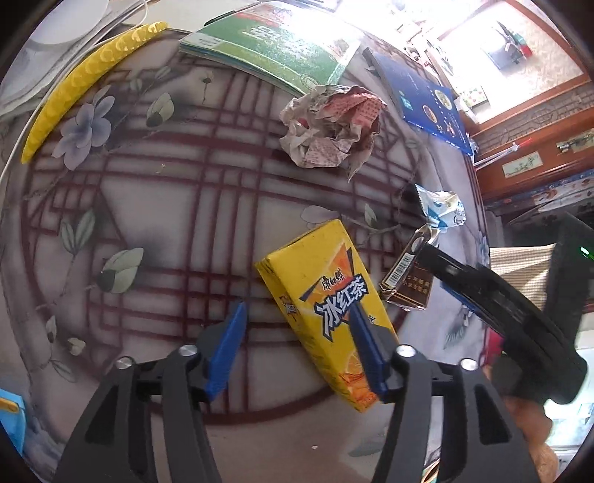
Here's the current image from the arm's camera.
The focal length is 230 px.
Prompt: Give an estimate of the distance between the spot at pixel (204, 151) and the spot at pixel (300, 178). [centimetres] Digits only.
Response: 8.1

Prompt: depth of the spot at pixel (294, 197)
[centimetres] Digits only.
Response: 17.6

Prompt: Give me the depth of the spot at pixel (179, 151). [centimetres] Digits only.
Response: 14.5

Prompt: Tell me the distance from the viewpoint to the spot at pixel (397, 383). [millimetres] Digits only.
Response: 62

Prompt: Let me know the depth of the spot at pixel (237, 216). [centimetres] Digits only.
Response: 15.7

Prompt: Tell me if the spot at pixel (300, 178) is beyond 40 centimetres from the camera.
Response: no

